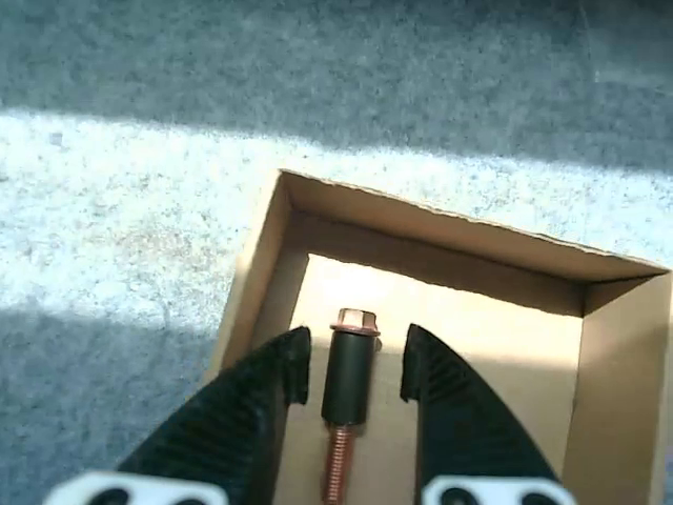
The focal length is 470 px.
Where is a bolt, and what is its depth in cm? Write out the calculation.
Location: (353, 346)
Opposite edges: (323, 404), (366, 409)
Apparent size = √((366 - 323)² + (409 - 404)²) = 43 px
True size ≈ 1.7 cm
Depth = focal length · true size / apparent size = 470 · 1.7 / 43 = 18.6 cm
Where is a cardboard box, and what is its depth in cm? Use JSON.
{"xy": [562, 323], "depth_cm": 21.1}
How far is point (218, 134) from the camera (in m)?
0.212
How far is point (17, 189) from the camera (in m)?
0.201
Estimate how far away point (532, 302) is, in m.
0.211
